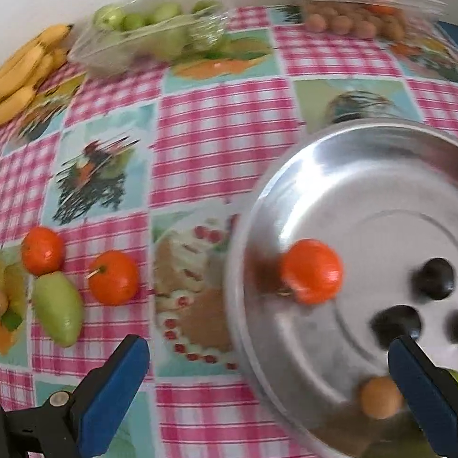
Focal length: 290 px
The distance from the small orange fruit at 379,397 to the mandarin at 311,271 is 8.1 centimeters.
A gripper closing on the mandarin at 311,271 needs an opening of about 3.2 centimeters.
As far as I can tell, the metal plate at 400,177 is 19.4 centimeters from the camera.
